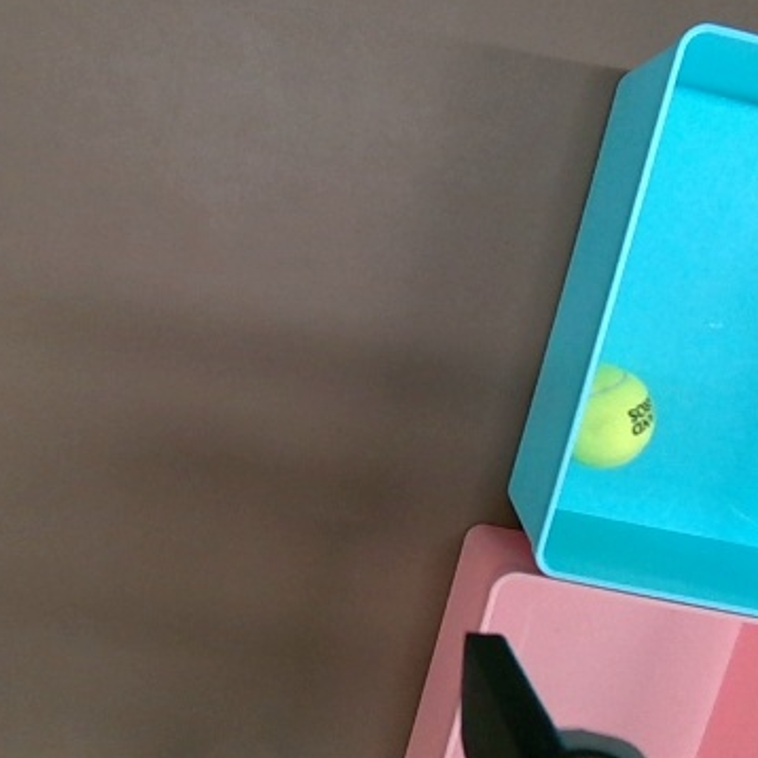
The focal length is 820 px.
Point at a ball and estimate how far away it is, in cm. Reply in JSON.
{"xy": [619, 413], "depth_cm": 52.4}
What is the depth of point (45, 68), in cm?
52.4
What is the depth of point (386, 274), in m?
0.552
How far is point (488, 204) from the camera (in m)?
0.545
